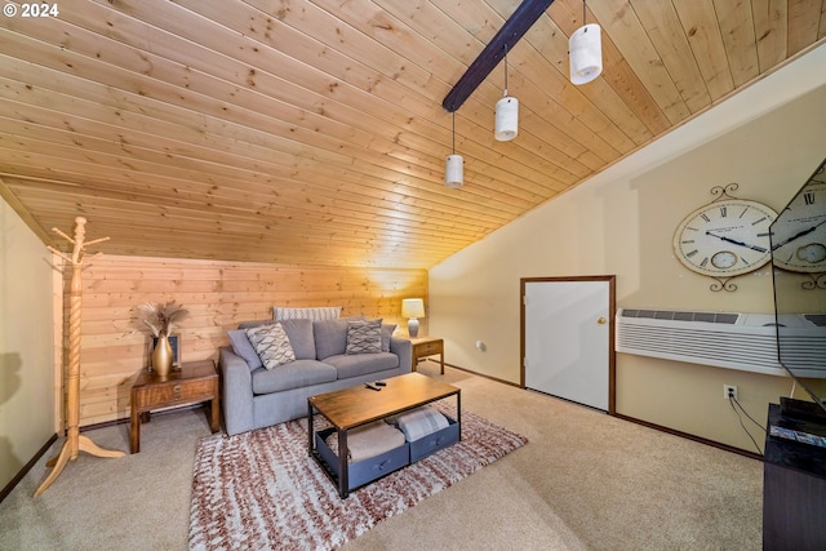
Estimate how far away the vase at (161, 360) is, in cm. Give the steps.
Opposite edges: (163, 334), (163, 380)
Actual size ≈ 37.3 cm
Size in pixels = 380 - 334 = 46 px
Focal length ≈ 320 px
Distance = focal length · actual size / size in pixels = 320 · 37.3 / 46 = 259.5 cm
